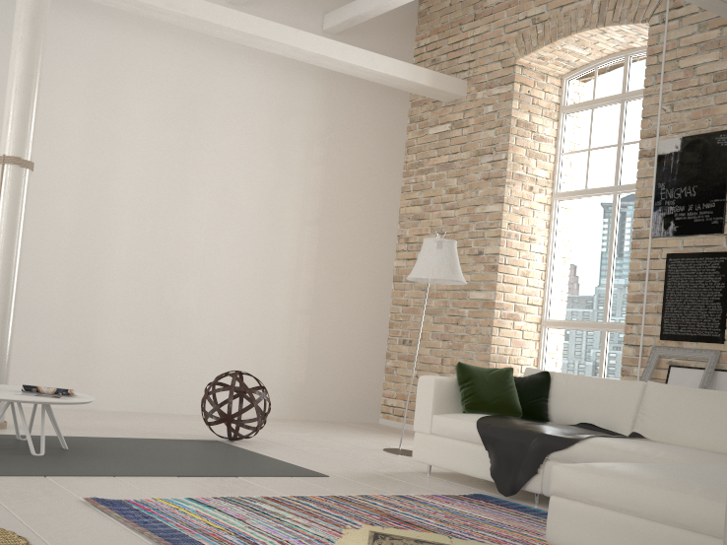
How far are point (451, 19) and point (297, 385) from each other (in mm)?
4240

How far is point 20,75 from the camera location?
596cm

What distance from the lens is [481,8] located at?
30.7 ft

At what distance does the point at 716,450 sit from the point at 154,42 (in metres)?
5.86

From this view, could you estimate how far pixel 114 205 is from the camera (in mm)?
7931

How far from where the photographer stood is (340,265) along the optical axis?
31.1 ft

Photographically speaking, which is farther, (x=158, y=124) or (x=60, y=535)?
(x=158, y=124)

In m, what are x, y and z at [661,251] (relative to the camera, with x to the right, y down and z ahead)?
(2.33, -0.16, 7.36)

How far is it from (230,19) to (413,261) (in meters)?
3.37

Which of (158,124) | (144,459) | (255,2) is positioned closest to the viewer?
(144,459)

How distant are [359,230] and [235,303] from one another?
1.72 meters

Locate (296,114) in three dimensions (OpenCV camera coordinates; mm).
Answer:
(-707, -1637, 9164)

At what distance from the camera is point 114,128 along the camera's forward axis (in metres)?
7.94

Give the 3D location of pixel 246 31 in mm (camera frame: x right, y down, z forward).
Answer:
(-1037, -2140, 7778)

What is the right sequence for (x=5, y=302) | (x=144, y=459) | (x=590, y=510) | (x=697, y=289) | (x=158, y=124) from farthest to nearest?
1. (x=158, y=124)
2. (x=697, y=289)
3. (x=5, y=302)
4. (x=144, y=459)
5. (x=590, y=510)

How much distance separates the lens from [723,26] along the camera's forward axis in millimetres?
7203

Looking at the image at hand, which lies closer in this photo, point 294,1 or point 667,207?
point 667,207

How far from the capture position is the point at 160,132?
8218mm

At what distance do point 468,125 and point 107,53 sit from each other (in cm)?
370

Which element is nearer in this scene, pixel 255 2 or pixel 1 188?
pixel 1 188

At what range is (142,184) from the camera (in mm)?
8103

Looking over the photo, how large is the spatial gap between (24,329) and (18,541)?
187 inches

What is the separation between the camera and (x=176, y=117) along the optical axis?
833cm
